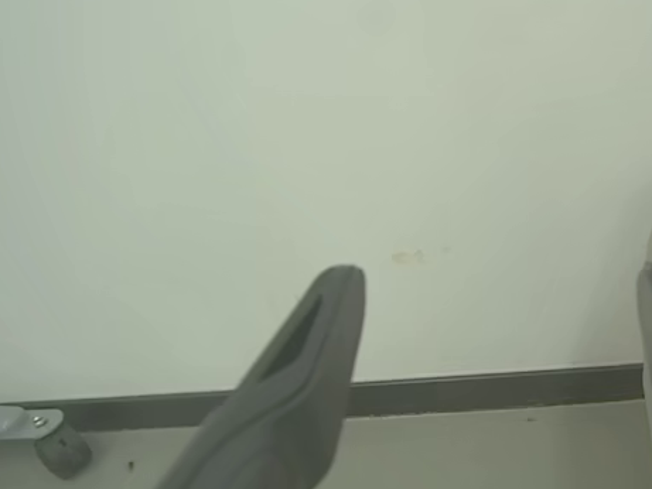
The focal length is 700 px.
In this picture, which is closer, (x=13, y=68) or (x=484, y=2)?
(x=484, y=2)

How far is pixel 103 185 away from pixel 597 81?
0.485 meters

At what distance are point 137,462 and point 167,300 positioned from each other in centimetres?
20.8

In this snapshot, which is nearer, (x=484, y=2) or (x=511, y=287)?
(x=484, y=2)

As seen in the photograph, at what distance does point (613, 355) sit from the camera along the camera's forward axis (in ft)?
2.247

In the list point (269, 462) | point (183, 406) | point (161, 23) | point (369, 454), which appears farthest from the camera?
point (183, 406)

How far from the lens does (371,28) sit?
0.591 m

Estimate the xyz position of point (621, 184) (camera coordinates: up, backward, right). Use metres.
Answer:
(0.057, -0.586, 0.261)

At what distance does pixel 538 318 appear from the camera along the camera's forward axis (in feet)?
2.256

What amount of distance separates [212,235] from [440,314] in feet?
0.789

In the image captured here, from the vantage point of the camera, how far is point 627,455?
0.644 m

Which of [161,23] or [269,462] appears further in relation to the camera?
[161,23]

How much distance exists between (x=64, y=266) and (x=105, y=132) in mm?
180

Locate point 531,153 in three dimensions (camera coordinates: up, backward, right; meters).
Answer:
(0.083, -0.599, 0.179)

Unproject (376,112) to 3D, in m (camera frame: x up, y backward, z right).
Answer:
(0.117, -0.626, 0.045)

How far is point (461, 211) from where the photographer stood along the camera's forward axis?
2.136 feet

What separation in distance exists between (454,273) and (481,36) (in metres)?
0.238

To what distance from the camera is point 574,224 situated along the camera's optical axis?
2.034 ft

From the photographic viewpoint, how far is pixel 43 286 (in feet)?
2.794

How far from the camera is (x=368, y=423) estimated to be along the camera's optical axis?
80.8 cm

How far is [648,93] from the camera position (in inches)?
21.15

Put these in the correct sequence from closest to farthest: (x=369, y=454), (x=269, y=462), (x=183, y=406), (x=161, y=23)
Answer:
(x=269, y=462), (x=161, y=23), (x=369, y=454), (x=183, y=406)
